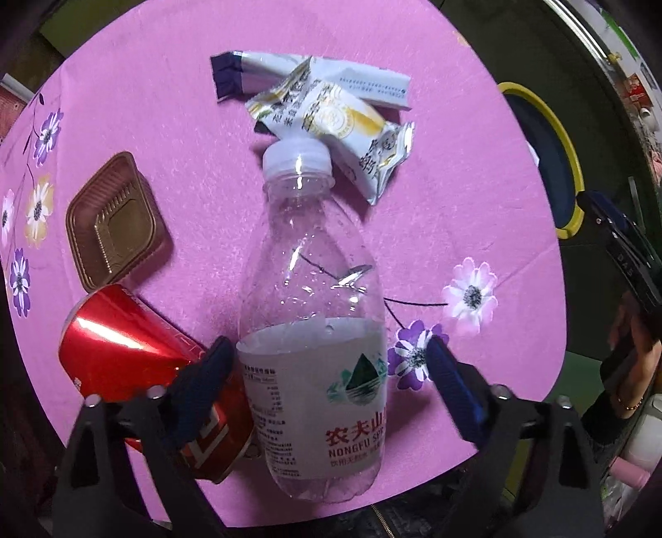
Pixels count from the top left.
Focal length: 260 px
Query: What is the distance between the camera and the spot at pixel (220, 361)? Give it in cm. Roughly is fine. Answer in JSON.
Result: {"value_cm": 10}
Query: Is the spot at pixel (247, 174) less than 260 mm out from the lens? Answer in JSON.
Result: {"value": true}
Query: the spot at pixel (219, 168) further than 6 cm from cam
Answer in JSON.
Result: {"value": true}
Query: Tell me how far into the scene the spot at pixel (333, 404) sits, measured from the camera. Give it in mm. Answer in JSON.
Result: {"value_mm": 80}
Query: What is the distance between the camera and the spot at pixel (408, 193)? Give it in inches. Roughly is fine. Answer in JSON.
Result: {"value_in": 6}
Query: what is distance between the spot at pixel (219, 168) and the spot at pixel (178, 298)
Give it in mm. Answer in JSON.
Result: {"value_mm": 77}
